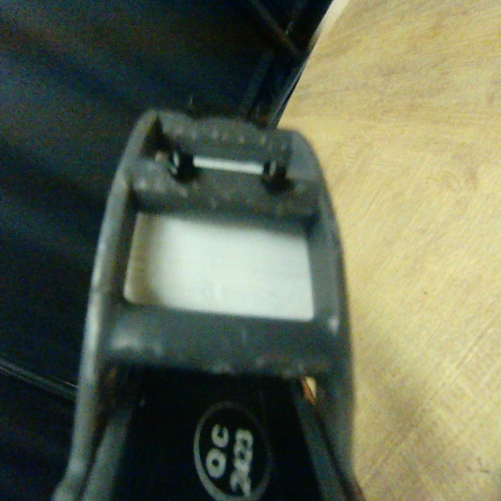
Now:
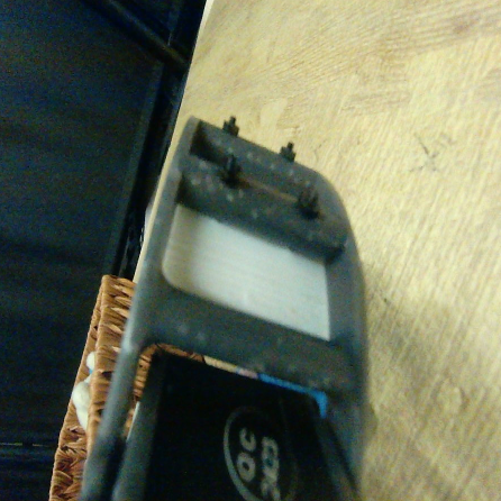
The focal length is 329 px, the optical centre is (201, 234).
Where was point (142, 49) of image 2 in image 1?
[253, 34]
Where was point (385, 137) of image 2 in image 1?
out of view
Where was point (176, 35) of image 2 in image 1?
[296, 24]
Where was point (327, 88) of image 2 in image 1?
out of view
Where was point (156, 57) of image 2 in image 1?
[267, 44]
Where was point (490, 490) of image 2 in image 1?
out of view
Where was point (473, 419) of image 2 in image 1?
out of view
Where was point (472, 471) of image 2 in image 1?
out of view
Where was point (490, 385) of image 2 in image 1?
out of view
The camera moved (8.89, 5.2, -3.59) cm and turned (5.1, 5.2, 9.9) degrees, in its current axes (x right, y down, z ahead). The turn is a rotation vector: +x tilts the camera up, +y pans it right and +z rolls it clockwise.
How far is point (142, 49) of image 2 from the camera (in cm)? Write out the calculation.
In image 1: (253, 34)
Lens distortion: small
With the camera's turn undone = (253, 34) rotated by (-5.1, -5.2, -9.9) degrees = (190, 70)
Parallax in x = 190 - 142 = 48 px
Pixels from centre = 190 - 201 = -11 px
Depth = (focal length * move right - pixels from centre * move ahead) / parallax = (329 * 8.89 - (-11) * (-3.59)) / 48 = (2924.81 - 39.49) / 48 = 2885.32 / 48 = 60.1 cm
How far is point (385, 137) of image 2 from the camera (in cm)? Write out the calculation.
In image 1: out of view, so can't triangulate
Depth ~ 12.9 cm
